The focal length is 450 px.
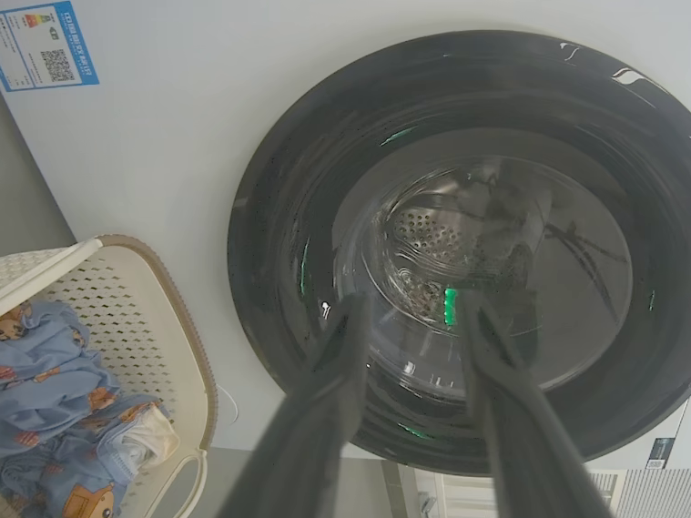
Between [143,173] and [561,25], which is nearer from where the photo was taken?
[561,25]

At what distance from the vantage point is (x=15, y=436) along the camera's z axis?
0.41 meters

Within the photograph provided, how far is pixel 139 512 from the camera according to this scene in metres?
0.48

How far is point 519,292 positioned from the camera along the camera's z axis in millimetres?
467

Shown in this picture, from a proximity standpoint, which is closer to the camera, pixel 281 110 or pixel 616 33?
pixel 616 33

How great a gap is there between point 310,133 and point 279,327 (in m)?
0.21

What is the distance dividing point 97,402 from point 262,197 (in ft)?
0.87

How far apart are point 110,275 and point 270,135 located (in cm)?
23.6

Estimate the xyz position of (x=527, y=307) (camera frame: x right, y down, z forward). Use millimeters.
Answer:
(196, 54, 470)

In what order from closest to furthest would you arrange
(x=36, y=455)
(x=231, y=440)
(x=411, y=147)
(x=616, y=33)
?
(x=616, y=33) → (x=411, y=147) → (x=36, y=455) → (x=231, y=440)

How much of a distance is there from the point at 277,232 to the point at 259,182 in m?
0.05

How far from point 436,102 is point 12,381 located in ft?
1.30

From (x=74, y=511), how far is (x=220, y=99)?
0.37 m

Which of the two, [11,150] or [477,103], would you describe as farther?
[11,150]

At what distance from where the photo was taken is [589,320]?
17.07 inches

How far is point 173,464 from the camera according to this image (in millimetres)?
521

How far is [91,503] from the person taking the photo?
0.43m

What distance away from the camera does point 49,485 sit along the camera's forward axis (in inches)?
17.18

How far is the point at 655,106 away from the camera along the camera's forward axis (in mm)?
270

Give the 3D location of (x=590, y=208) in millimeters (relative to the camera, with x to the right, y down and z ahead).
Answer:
(217, -44, 370)

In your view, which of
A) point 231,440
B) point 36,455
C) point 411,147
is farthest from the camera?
point 231,440

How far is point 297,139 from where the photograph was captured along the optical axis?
13.37 inches

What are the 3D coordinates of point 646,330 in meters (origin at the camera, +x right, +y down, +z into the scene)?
(0.284, 0.071, 0.392)
